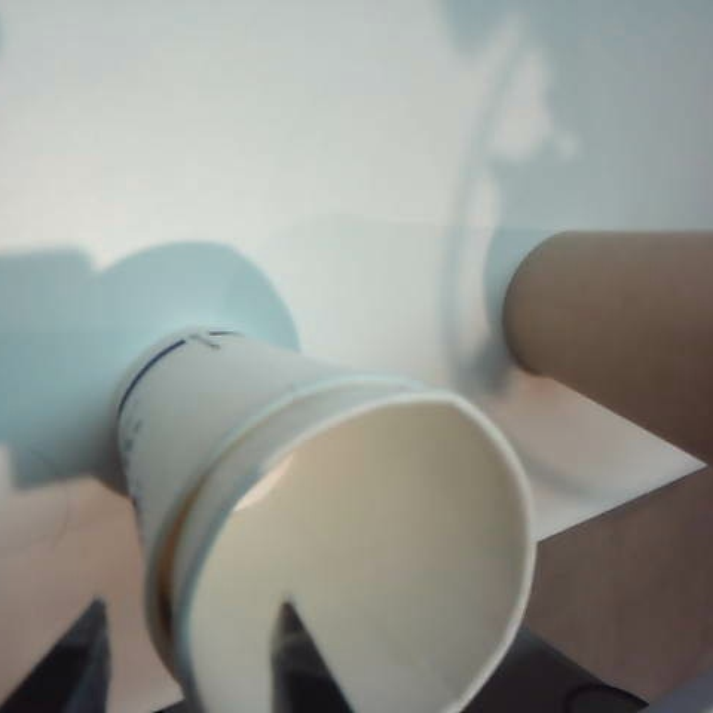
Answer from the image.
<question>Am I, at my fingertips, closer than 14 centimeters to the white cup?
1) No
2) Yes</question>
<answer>2</answer>
